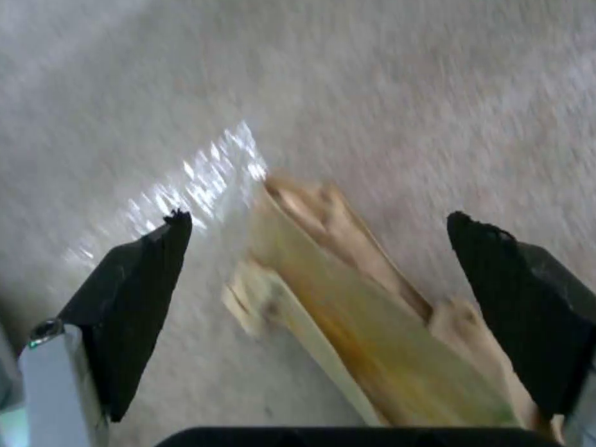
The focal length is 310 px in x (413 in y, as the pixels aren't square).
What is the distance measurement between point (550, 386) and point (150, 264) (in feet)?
0.360

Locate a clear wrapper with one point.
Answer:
(197, 178)

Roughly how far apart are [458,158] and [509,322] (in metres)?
0.105

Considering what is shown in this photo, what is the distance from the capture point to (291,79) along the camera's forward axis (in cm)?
20.5

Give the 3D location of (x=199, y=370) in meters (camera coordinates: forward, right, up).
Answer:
(0.182, -0.058, -0.064)

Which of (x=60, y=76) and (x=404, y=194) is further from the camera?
(x=60, y=76)

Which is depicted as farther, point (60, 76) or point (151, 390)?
point (60, 76)

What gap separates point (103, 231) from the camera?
20.8 cm

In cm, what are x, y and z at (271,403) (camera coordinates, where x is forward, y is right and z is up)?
(17.2, -1.5, -7.5)

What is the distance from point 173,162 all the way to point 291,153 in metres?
0.082

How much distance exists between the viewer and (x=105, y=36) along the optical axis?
0.239 meters

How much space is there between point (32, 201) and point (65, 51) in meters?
0.093

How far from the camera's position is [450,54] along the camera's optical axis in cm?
19.0

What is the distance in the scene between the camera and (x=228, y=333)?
184mm

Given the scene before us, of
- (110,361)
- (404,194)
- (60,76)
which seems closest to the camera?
(110,361)

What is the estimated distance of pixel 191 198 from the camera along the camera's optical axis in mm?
204

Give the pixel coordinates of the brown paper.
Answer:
[345, 301]

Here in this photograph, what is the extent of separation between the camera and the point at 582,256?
0.161 m

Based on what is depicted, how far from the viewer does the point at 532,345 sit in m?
0.083
